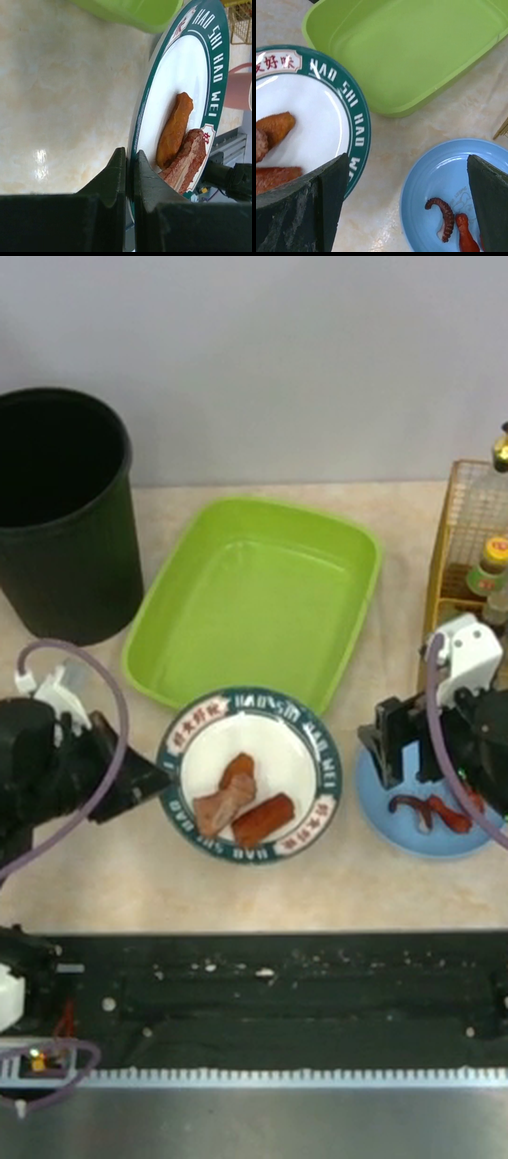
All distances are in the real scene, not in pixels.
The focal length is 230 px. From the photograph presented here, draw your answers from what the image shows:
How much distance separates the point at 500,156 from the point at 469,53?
20.8 centimetres

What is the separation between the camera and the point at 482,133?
0.358 metres

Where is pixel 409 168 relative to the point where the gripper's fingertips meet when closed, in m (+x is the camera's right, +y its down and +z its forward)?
(0.027, 0.047, 0.216)

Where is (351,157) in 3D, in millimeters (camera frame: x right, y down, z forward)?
(-30, 32, 237)

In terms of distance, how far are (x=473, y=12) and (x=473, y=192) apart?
438 millimetres

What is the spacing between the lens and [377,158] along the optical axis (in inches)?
15.01

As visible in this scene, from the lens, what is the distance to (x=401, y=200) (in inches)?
12.74

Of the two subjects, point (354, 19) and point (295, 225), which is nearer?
point (295, 225)

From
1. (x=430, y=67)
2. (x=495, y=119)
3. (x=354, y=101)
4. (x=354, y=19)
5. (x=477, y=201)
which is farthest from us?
(x=354, y=19)

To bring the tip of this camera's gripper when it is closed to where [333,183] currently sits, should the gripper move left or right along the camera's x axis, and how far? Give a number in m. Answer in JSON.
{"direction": "left", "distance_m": 0.042}

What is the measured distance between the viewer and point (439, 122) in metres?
0.380

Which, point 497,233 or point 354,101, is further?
point 354,101

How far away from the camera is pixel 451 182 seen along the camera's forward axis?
13.28 inches

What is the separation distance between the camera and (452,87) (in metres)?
0.398

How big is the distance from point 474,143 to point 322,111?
22.2 cm

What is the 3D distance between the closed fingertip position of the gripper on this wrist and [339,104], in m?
0.134

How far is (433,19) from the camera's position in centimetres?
45.8

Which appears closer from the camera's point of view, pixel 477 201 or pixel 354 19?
pixel 477 201

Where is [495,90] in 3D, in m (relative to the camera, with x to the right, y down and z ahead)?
(0.202, -0.064, 0.380)

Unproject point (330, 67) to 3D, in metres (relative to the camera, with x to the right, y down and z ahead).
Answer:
(-0.055, -0.064, 0.258)

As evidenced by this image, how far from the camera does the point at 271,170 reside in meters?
0.247

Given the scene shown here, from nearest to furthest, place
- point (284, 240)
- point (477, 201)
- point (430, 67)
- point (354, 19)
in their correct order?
point (284, 240) → point (477, 201) → point (430, 67) → point (354, 19)

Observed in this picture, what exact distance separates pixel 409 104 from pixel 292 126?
0.489ft

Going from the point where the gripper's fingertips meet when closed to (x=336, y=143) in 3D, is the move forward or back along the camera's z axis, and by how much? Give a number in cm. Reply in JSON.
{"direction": "forward", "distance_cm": 10.3}

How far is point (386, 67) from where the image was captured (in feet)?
1.440

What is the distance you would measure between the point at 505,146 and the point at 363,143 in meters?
0.242

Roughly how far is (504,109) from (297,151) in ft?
1.058
